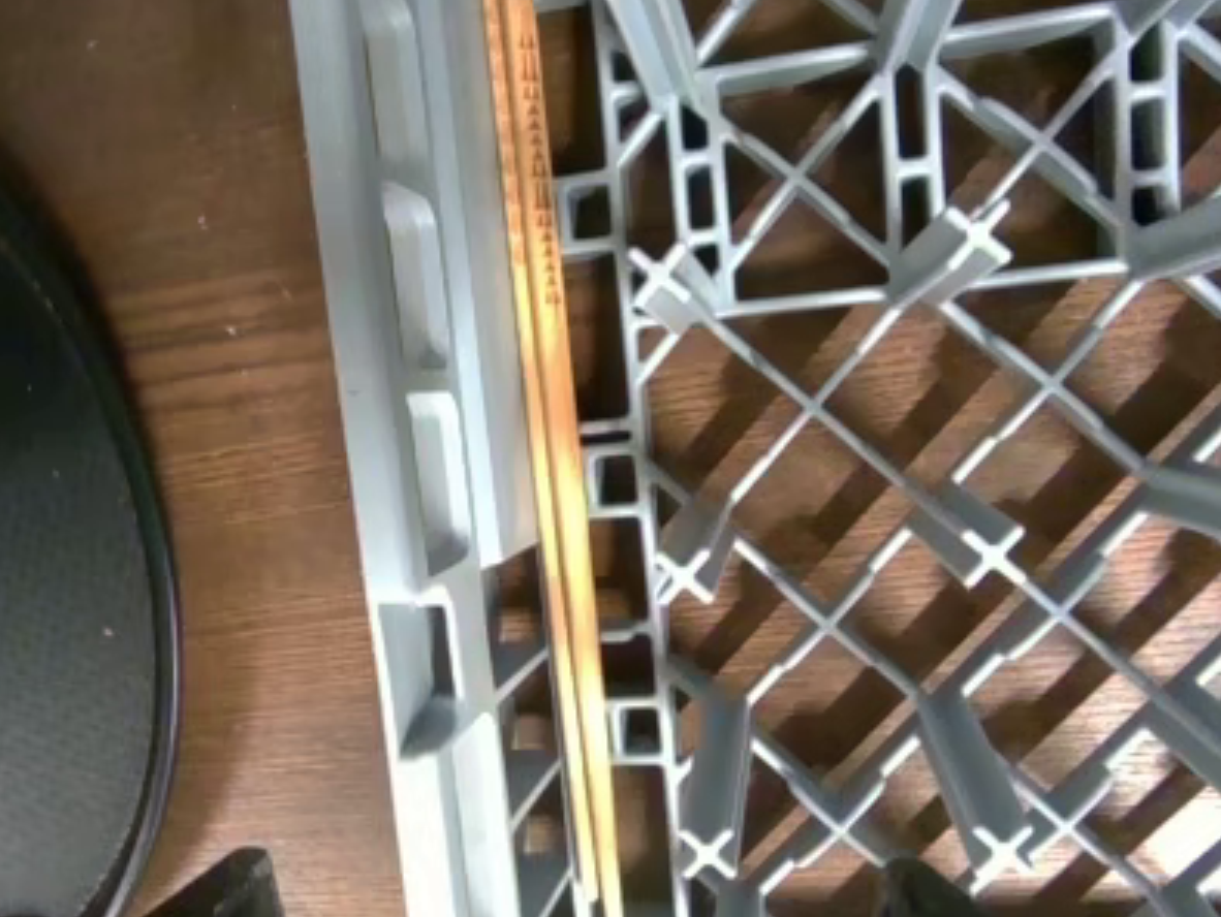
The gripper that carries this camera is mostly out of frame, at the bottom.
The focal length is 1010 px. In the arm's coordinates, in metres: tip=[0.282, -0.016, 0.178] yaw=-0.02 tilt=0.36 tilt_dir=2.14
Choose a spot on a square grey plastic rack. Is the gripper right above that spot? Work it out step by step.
Square grey plastic rack: pixel (1138, 478)
Where the gripper would land: (696, 593)
Offset right in the picture ≈ 0.103 m
Offset up in the picture ≈ 0.030 m
Picture right, in the arm's axes = (cos(yaw), sin(yaw)) = (cos(-0.02), sin(-0.02)) = (1.000, -0.020)
Picture up, in the arm's axes = (-sin(yaw), cos(yaw)) = (0.020, 1.000)
Move = offset right × picture right + offset up × picture up = 0.103 × (1.000, -0.020) + 0.030 × (0.020, 1.000) = (0.104, 0.028) m
Goal = tip + move = (0.282, -0.016) + (0.104, 0.028) = (0.386, 0.012) m
Length of the move = √(0.104² + 0.028²) = 0.108 m
Lined up (within 0.02 m)? 0.108 ≥ 0.02, so no
